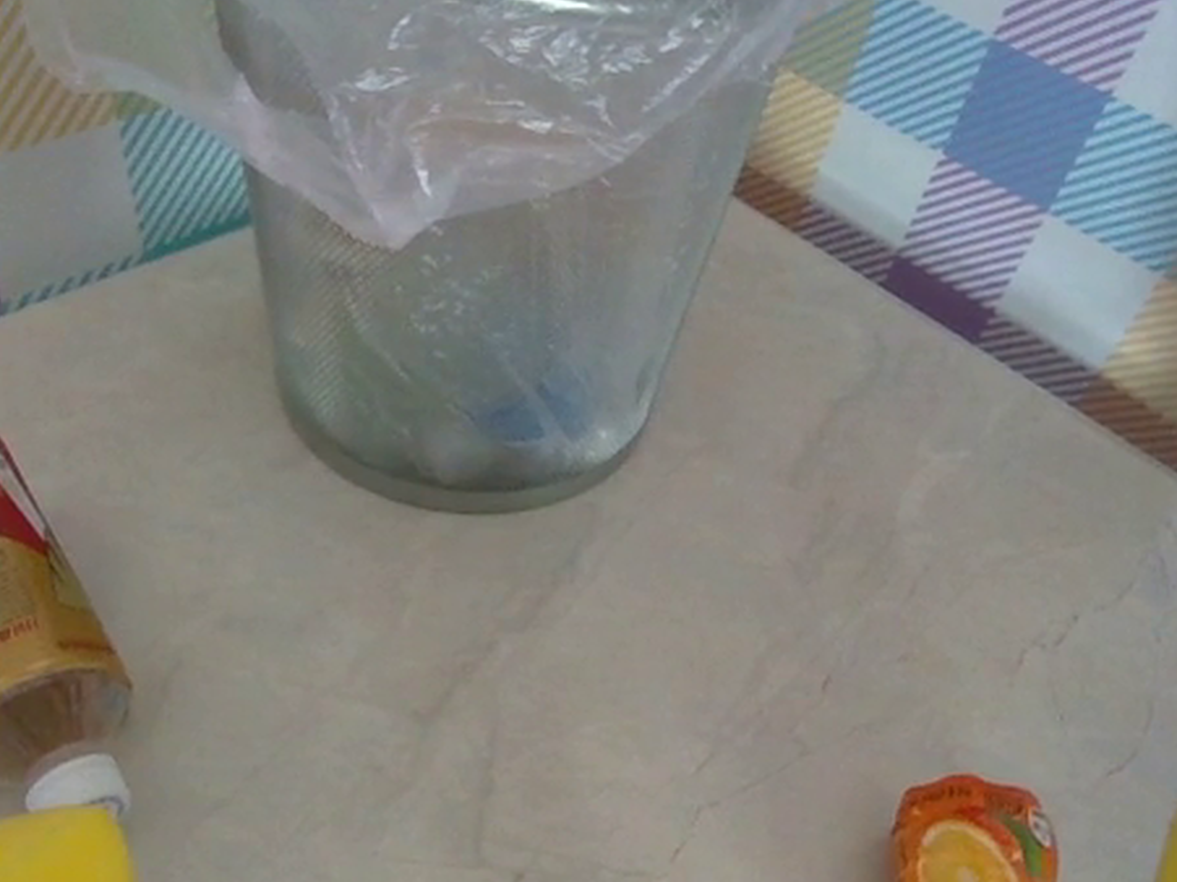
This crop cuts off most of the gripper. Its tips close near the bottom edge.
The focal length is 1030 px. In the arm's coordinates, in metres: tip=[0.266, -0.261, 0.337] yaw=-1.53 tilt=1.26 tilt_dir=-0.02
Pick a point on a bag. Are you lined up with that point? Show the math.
Bag: at (204, 1)
Going straight down, the gripper lands: below the image
Offset right in the image ≈ -0.134 m
Offset up in the image ≈ 0.308 m
Image right, in the arm's axes = (cos(yaw), sin(yaw)) = (cos(-1.53), sin(-1.53)) = (0.041, -0.999)
Image up, in the arm's axes = (-sin(yaw), cos(yaw)) = (0.999, 0.041)
Move = offset right · image right + offset up · image up = -0.134 · (0.041, -0.999) + 0.308 · (0.999, 0.041) = (0.302, 0.146) m
Goal = tip + move = (0.266, -0.261) + (0.302, 0.146) = (0.568, -0.115) m
Length of the move = √(0.302² + 0.146²) = 0.335 m
Lined up (within 0.02 m)? 0.335 ≥ 0.02, so no
